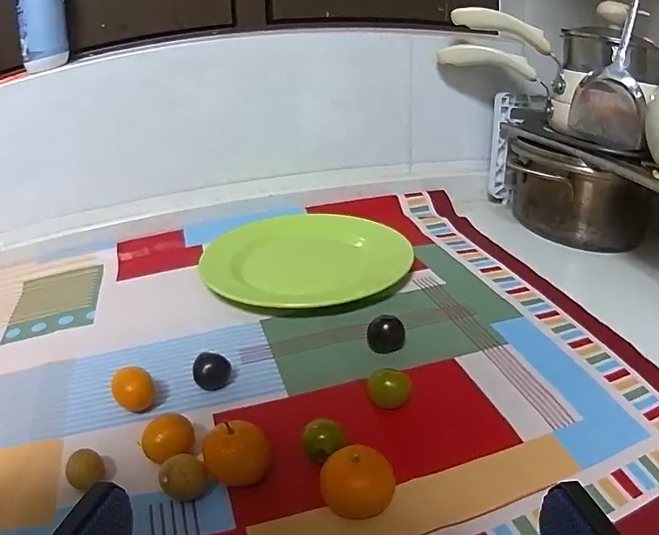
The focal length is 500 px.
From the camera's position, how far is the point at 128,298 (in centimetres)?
48.4

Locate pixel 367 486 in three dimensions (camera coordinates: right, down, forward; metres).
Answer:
(0.019, 0.111, 0.235)

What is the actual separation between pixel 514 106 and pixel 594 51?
15.3cm

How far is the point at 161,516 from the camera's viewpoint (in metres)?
0.25

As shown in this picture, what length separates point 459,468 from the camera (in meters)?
0.27

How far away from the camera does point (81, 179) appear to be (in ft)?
1.80

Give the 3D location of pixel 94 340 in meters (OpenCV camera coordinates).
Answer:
(-0.214, 0.061, 0.413)

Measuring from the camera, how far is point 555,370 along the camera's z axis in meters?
0.35

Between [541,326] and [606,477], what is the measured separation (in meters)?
0.17

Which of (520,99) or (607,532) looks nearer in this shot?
(607,532)

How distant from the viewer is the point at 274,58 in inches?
22.16

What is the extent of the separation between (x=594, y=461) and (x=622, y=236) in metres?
0.38

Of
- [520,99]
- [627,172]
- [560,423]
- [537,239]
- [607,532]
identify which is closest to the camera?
[607,532]

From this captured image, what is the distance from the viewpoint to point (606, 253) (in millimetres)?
552

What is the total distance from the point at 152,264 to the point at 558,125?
20.24 inches

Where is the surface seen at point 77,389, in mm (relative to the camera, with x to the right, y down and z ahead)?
(-202, 92, 352)

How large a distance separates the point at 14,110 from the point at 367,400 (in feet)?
1.69

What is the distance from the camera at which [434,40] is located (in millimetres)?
607

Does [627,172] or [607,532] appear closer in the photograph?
[607,532]

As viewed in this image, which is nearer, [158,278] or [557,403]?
[557,403]

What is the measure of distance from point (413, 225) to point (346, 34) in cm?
25.9

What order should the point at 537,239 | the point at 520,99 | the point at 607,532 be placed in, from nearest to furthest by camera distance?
the point at 607,532, the point at 537,239, the point at 520,99

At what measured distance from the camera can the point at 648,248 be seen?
1.873ft
